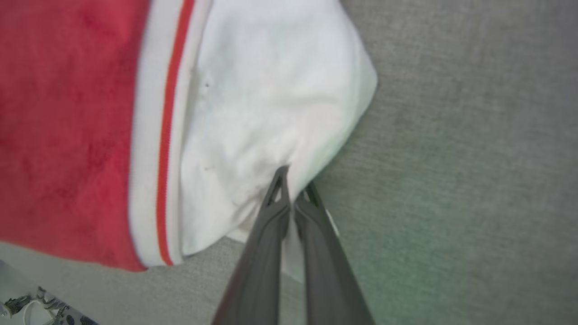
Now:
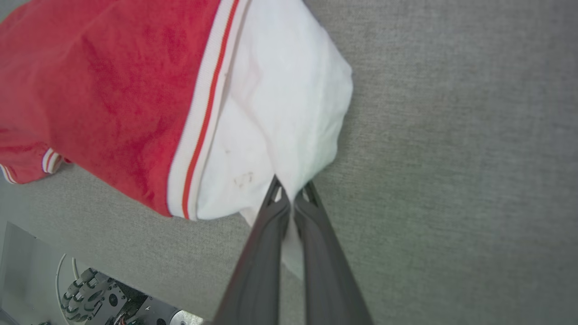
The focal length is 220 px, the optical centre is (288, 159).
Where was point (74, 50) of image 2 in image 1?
out of view
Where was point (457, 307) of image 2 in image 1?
out of view
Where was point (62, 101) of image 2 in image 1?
out of view
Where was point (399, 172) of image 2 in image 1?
[412, 291]
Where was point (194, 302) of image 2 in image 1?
out of view
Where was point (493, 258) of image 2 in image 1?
out of view
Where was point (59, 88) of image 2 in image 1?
out of view
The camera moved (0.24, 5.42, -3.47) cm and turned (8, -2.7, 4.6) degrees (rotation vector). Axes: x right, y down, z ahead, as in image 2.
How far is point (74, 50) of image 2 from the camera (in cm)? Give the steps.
Same point in image 1: out of view, so can't triangulate
Estimated depth ≈ 14.8 cm
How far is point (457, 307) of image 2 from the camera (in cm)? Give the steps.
Same point in image 1: out of view, so can't triangulate
Estimated depth ≈ 10.7 cm
